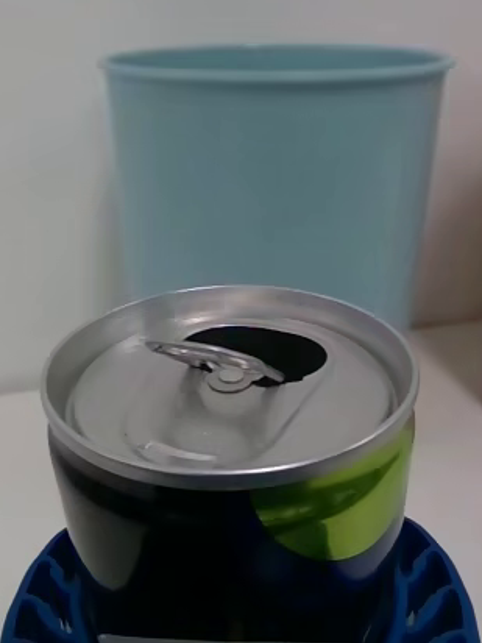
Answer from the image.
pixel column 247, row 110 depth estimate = 23.0 centimeters
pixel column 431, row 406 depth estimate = 43.4 centimeters
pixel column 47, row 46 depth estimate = 35.3 centimeters
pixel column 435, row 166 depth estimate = 45.2 centimeters
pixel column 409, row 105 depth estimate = 24.7 centimeters
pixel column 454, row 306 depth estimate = 51.7 centimeters
